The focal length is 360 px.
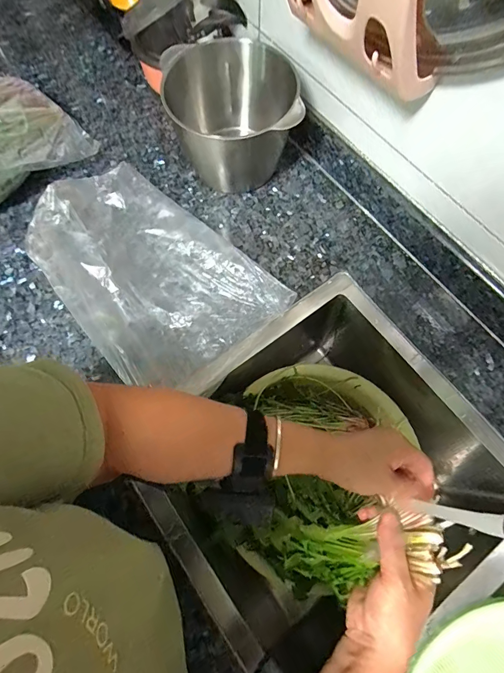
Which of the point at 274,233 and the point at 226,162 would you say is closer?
the point at 226,162

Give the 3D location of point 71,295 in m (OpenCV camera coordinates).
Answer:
(-0.260, -0.059, 0.522)

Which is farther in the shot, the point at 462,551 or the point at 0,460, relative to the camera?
the point at 462,551

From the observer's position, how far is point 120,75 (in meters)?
0.69

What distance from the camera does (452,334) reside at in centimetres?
51.8

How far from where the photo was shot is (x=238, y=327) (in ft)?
1.67

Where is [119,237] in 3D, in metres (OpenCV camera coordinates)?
(-0.200, -0.149, 0.547)

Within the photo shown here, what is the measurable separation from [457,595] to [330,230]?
20.00 inches

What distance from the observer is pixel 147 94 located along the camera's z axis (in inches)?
26.07

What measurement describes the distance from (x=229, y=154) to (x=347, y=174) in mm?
194

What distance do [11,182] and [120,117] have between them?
231mm

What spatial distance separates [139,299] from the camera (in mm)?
525

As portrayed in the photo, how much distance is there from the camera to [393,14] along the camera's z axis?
0.31 metres

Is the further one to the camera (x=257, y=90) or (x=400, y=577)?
(x=257, y=90)

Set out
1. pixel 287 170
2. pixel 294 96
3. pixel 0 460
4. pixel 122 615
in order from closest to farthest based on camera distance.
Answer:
pixel 0 460 → pixel 122 615 → pixel 294 96 → pixel 287 170

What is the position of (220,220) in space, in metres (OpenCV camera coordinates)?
(-0.051, -0.187, 0.584)

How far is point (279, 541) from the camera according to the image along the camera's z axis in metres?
0.45

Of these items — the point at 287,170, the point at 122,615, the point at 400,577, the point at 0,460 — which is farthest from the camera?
the point at 287,170

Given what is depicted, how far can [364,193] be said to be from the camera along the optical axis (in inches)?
22.13

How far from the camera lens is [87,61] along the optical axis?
696mm

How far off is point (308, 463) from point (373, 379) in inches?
13.73

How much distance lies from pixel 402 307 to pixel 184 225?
1.148ft

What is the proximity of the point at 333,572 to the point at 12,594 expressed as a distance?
1.122ft
